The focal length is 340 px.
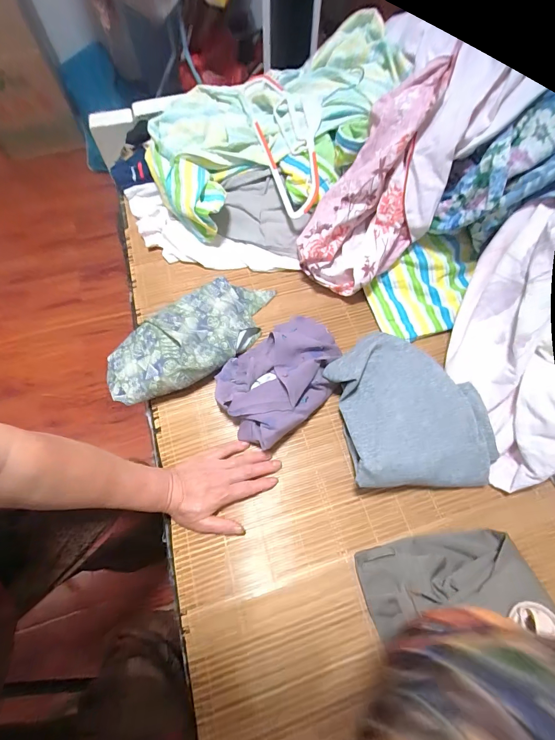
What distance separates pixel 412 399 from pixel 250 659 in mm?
390

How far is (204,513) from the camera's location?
1.483 ft

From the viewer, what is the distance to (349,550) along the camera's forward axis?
1.487ft

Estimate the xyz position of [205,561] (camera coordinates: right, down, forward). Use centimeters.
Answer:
(-9.6, 25.5, 44.8)

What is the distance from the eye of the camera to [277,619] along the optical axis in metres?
0.420

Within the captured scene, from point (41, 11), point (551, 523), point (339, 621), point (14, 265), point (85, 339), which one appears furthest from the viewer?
point (41, 11)

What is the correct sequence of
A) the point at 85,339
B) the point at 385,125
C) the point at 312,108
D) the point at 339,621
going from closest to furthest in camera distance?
1. the point at 339,621
2. the point at 385,125
3. the point at 312,108
4. the point at 85,339

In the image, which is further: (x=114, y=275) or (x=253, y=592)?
(x=114, y=275)

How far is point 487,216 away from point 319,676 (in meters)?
0.690

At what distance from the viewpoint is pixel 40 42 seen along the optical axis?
4.349 feet

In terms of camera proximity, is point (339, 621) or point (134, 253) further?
point (134, 253)

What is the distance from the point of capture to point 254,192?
678 mm

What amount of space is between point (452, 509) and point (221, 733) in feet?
1.266

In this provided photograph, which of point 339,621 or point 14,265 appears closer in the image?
point 339,621

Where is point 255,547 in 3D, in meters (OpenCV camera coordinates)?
(-0.030, 0.242, 0.455)

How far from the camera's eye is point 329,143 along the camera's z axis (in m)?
0.642

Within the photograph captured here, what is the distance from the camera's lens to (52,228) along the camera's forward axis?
4.670 ft

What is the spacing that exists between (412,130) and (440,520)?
0.576m

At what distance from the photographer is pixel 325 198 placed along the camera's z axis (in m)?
0.604

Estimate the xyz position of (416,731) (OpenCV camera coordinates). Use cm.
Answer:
(7.7, 20.1, 18.6)

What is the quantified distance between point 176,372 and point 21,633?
2.426ft

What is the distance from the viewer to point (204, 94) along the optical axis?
0.756 metres

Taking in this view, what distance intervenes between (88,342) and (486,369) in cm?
108.3
